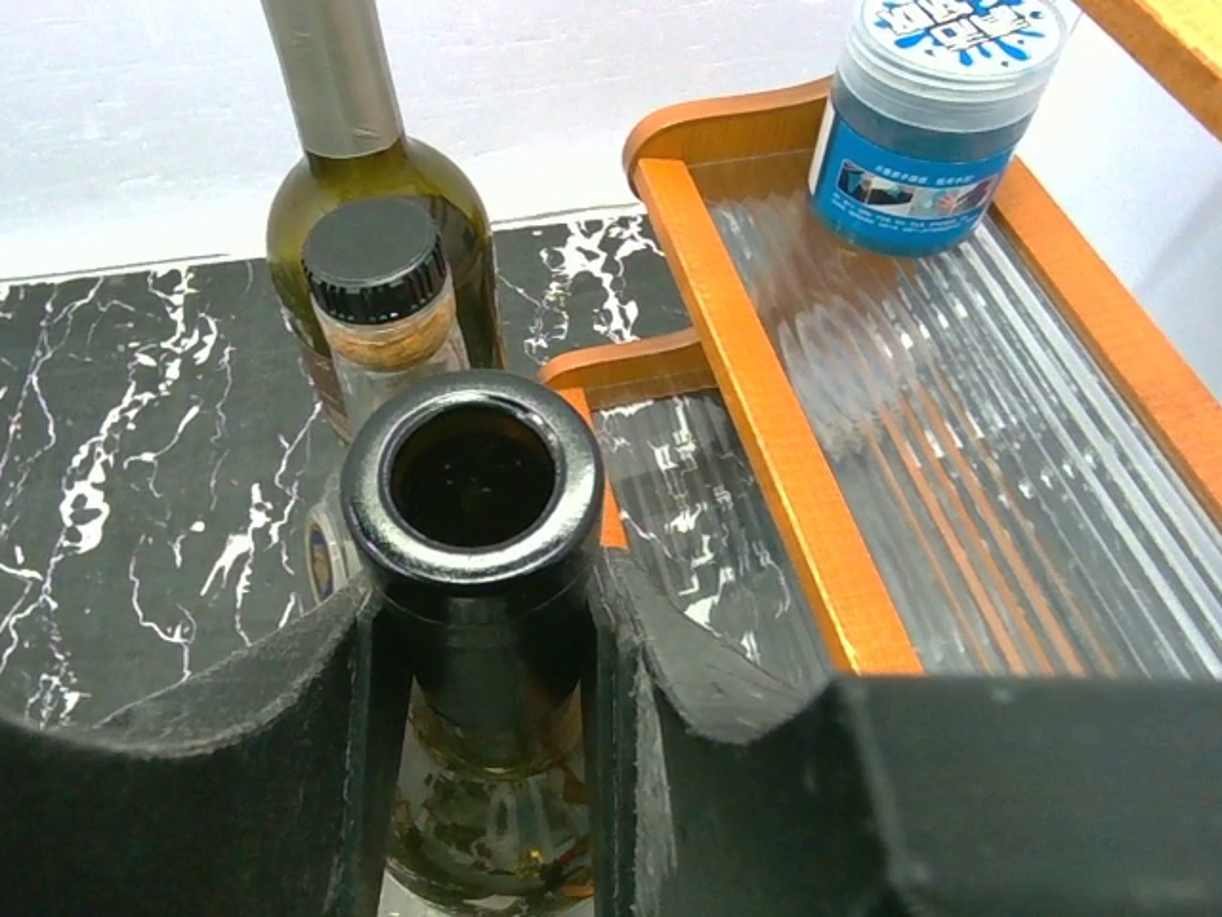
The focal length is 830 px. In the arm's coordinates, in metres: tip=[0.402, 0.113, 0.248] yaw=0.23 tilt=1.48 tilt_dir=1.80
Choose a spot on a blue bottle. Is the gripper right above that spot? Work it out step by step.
Blue bottle: pixel (946, 65)
Where the gripper would land: (502, 564)
Gap right in the picture: about 0.131 m
Gap up in the picture: about 0.168 m
Picture right, in the arm's axes = (cos(yaw), sin(yaw)) = (cos(0.23), sin(0.23)) = (0.974, 0.228)
Picture up, in the arm's axes = (-sin(yaw), cos(yaw)) = (-0.228, 0.974)
Move = gap right * picture right + gap up * picture up = 0.131 * (0.974, 0.228) + 0.168 * (-0.228, 0.974) = (0.089, 0.194) m
New position = tip + move = (0.402, 0.113) + (0.089, 0.194) = (0.491, 0.307) m
Length of the move = sqrt(0.089^2 + 0.194^2) = 0.213 m
Lined up (within 0.02 m)? 0.213 >= 0.02, so no
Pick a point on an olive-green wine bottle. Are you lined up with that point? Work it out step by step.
Olive-green wine bottle: pixel (367, 161)
Where the gripper would land: (502, 564)
Gap right in the picture: about -0.041 m
Gap up in the picture: about 0.133 m
Picture right, in the arm's axes = (cos(yaw), sin(yaw)) = (cos(0.23), sin(0.23)) = (0.974, 0.228)
Picture up, in the arm's axes = (-sin(yaw), cos(yaw)) = (-0.228, 0.974)
Move = gap right * picture right + gap up * picture up = -0.041 * (0.974, 0.228) + 0.133 * (-0.228, 0.974) = (-0.070, 0.120) m
New position = tip + move = (0.402, 0.113) + (-0.070, 0.120) = (0.332, 0.233) m
Length of the move = sqrt((-0.070)^2 + 0.120^2) = 0.139 m
Lined up (within 0.02 m)? 0.139 >= 0.02, so no
